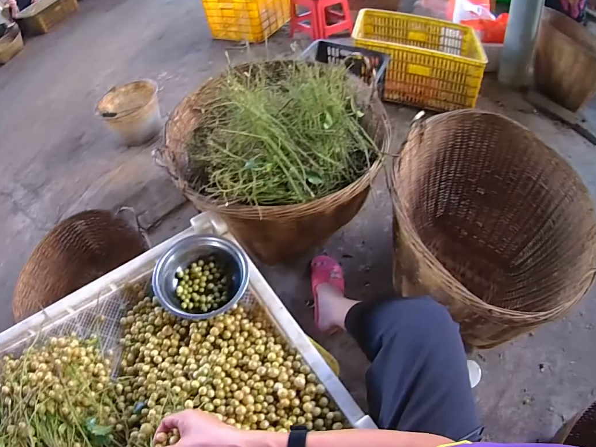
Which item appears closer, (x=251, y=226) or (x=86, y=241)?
(x=251, y=226)

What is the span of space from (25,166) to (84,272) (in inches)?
38.31

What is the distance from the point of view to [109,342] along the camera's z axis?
0.635m

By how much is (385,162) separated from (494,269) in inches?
22.79

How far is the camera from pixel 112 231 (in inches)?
41.91

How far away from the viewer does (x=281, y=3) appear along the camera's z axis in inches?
76.48

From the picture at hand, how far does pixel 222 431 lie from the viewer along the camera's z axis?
389 mm

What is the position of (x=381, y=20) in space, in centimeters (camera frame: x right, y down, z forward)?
(47.3, -99.0, 155.0)

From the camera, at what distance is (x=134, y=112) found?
4.302 ft

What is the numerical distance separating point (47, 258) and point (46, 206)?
467mm

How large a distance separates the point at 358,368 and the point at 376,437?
1.836 feet

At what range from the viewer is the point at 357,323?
757mm

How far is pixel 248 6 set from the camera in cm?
171.6

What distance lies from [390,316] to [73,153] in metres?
1.606

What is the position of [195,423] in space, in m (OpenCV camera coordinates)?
(-0.120, 0.265, 0.401)

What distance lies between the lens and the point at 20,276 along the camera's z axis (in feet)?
2.937

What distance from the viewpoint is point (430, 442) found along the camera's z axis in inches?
13.46

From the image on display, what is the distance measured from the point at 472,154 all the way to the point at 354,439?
86.8 cm

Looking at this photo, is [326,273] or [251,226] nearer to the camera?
[251,226]

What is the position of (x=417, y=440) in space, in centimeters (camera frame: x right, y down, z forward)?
(15.7, 24.9, 34.8)
